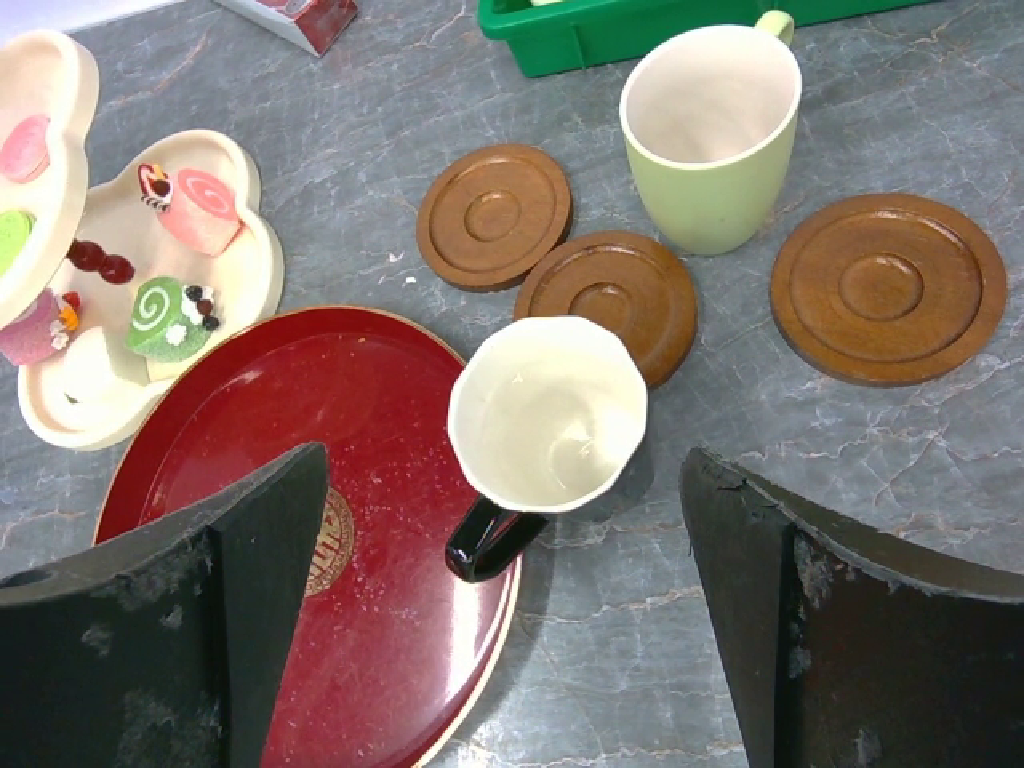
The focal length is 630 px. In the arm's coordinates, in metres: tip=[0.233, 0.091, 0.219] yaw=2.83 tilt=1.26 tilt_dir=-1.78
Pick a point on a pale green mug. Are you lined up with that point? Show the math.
Pale green mug: pixel (709, 103)
Going straight down, the gripper lands at: (627, 549)
Gap right in the picture: about 0.072 m
Gap up in the picture: about 0.222 m
Picture right, in the arm's axes = (cos(yaw), sin(yaw)) = (cos(2.83), sin(2.83)) = (-0.952, 0.307)
Picture up, in the arm's axes = (-sin(yaw), cos(yaw)) = (-0.307, -0.952)
Move = gap right * picture right + gap up * picture up = 0.072 * (-0.952, 0.307) + 0.222 * (-0.307, -0.952) = (-0.137, -0.189) m
New position = tip + move = (0.233, 0.091) + (-0.137, -0.189) = (0.096, -0.098) m
Distance to move = sqrt((-0.137)^2 + (-0.189)^2) = 0.233 m
Lined up (within 0.02 m)? 0.233 >= 0.02, so no
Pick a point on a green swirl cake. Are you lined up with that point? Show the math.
Green swirl cake: pixel (172, 312)
Going straight down, the gripper lands at: (627, 549)
Gap right in the picture: about -0.304 m
Gap up in the picture: about 0.175 m
Picture right, in the arm's axes = (cos(yaw), sin(yaw)) = (cos(2.83), sin(2.83)) = (-0.952, 0.307)
Picture up, in the arm's axes = (-sin(yaw), cos(yaw)) = (-0.307, -0.952)
Move = gap right * picture right + gap up * picture up = -0.304 * (-0.952, 0.307) + 0.175 * (-0.307, -0.952) = (0.236, -0.260) m
New position = tip + move = (0.233, 0.091) + (0.236, -0.260) = (0.469, -0.169) m
Distance to move = sqrt(0.236^2 + (-0.260)^2) = 0.351 m
Lined up (within 0.02 m)? 0.351 >= 0.02, so no
